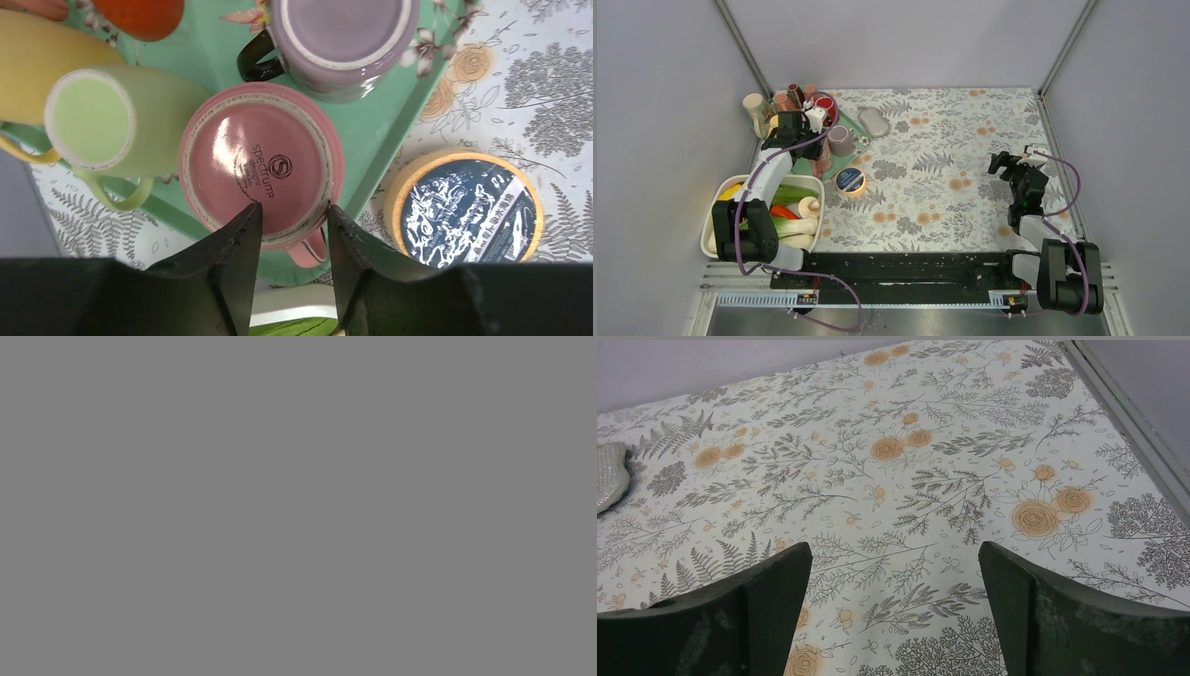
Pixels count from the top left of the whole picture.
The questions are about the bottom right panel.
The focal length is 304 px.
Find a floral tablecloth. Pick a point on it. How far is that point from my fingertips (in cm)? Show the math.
Where the fingertips would meet: pixel (894, 548), depth ≈ 14.9 cm
Floral tablecloth: pixel (890, 480), depth ≈ 33.5 cm
Ahead = object depth - fingertip depth = 33.5 - 14.9 = 18.6 cm
Right of the fingertips ≈ -0.5 cm
Down from the fingertips ≈ -5.3 cm
Straight-line distance = √(ahead² + right² + down²) = √(18.6² + (-0.5)² + (-5.3)²) = 19.3 cm
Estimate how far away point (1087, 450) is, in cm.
30.6
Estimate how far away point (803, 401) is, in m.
0.45
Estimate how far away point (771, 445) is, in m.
0.41
